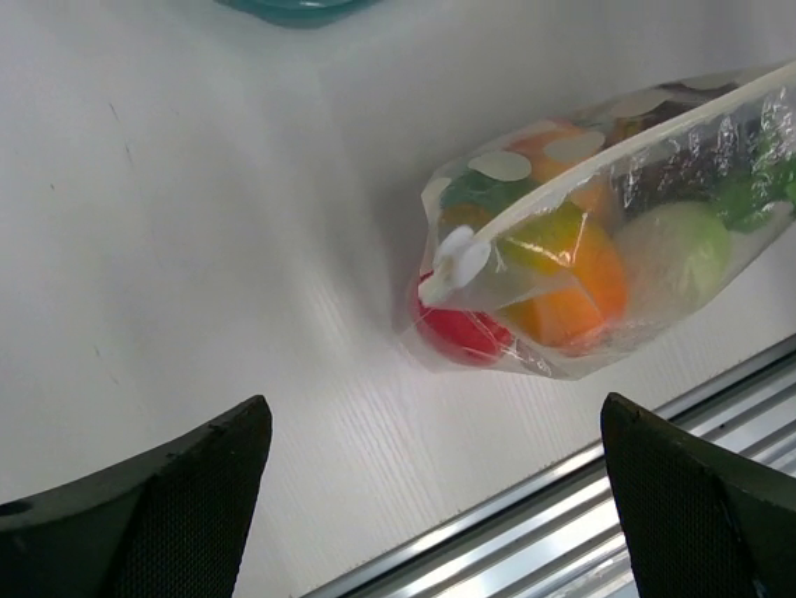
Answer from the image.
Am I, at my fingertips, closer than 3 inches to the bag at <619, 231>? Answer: no
